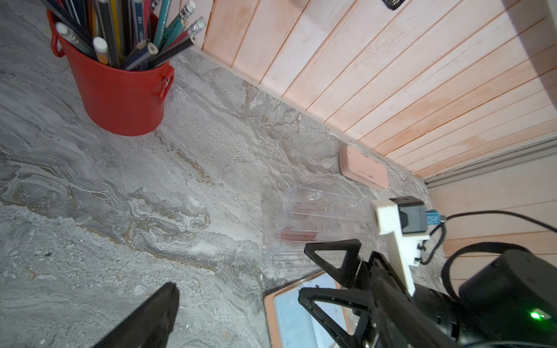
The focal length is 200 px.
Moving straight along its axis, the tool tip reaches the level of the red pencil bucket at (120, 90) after fifteen centimetres.
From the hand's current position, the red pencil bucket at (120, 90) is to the left.
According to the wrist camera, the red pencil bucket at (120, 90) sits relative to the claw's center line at seven centimetres up.
